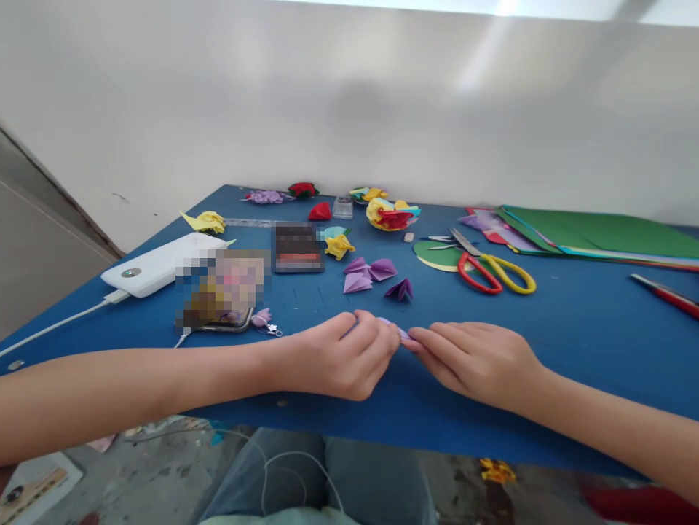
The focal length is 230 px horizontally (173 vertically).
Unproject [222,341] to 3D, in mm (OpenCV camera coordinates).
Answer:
(-133, 110, 225)

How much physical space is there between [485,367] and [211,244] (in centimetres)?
35.8

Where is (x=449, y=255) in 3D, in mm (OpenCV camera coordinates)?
(173, -17, 435)

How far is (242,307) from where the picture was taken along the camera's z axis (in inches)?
10.04

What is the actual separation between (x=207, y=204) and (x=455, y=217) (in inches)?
22.68

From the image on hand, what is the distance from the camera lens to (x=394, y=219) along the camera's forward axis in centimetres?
43.3

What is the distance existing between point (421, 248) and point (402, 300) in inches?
6.68

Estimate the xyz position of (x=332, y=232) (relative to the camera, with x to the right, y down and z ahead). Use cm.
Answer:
(-3.0, -7.0, 39.5)

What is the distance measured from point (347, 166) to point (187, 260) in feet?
1.69

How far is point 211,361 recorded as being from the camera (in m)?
0.16

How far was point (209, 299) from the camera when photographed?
255 mm

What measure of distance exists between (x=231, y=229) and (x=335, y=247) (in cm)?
21.0

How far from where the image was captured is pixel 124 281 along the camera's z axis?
0.24 m

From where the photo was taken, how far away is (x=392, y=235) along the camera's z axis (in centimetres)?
46.8

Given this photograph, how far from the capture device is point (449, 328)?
0.22 meters

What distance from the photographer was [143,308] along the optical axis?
0.755 feet

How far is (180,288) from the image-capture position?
0.26 meters

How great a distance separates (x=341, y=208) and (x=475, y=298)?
0.35 metres
